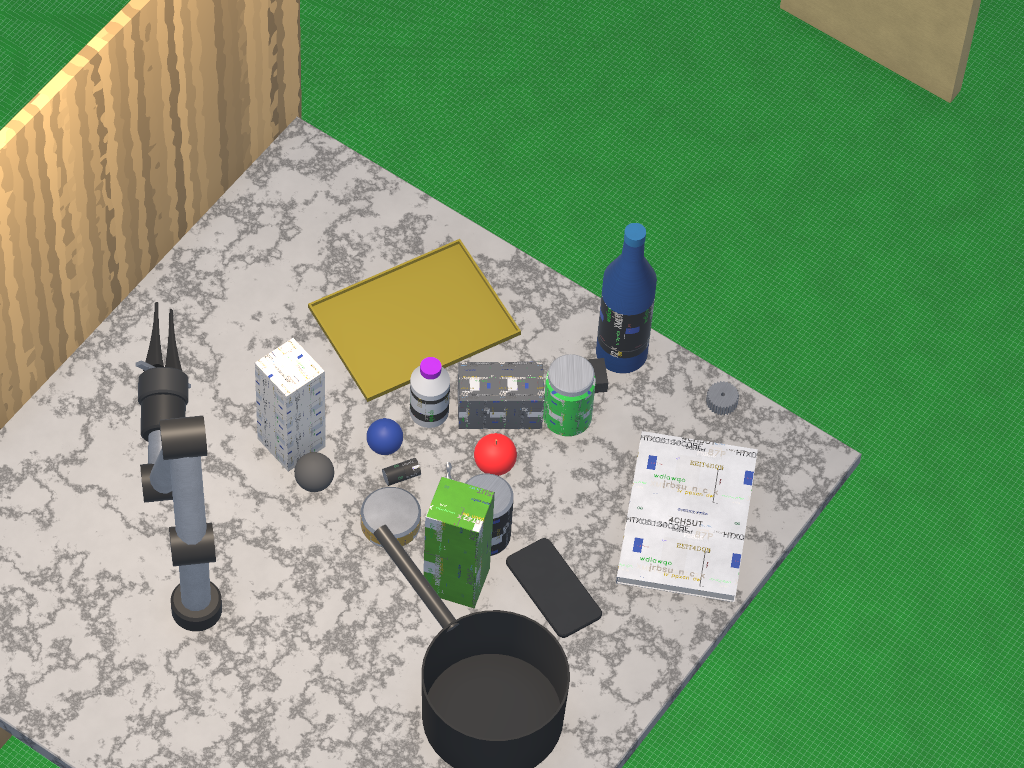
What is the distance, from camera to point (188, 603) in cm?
507.0

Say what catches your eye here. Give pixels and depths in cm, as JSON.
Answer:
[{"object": "jar", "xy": [569, 395], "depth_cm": 521.3}, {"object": "block", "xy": [600, 374], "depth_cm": 533.6}]

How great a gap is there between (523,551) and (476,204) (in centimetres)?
146.5

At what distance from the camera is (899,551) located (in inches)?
243.37

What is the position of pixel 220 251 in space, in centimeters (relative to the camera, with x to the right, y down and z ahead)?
(-43.1, -19.6, 545.9)

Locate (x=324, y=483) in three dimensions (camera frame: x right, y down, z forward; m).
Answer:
(-0.264, 0.140, 5.204)

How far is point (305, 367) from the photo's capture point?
5.12m

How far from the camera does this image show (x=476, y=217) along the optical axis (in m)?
6.53

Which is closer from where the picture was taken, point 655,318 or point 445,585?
point 445,585

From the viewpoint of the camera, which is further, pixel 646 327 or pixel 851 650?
pixel 851 650

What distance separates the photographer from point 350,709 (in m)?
5.05

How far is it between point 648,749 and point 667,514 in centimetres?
84.5

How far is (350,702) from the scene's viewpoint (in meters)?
5.05

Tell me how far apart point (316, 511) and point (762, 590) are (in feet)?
3.79

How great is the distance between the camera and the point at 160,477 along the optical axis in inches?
198.13

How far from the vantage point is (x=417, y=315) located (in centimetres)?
540.6

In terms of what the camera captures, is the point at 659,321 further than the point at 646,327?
Yes

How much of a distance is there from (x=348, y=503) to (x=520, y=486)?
246 mm
